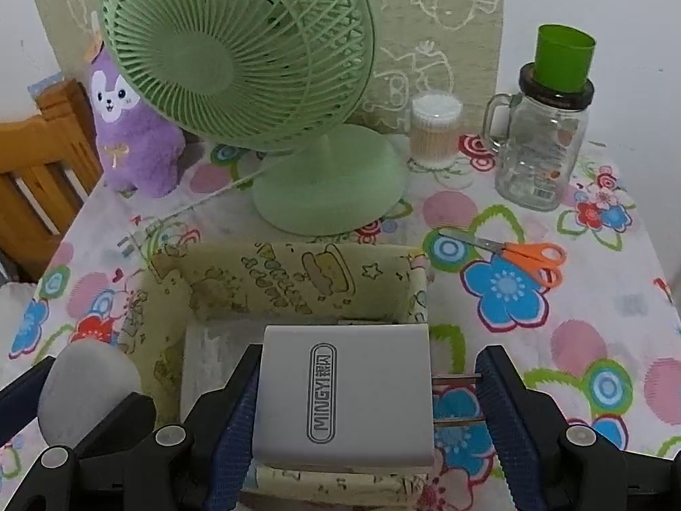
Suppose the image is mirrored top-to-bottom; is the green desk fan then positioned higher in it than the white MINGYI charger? no
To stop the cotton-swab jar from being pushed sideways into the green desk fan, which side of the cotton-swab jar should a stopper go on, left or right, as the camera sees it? left
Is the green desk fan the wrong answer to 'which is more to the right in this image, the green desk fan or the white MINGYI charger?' yes
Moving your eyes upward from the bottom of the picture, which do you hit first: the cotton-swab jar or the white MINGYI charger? the white MINGYI charger
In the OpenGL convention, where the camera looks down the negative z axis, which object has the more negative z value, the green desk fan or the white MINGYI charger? the green desk fan
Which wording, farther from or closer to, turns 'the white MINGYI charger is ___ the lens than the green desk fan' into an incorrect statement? farther from
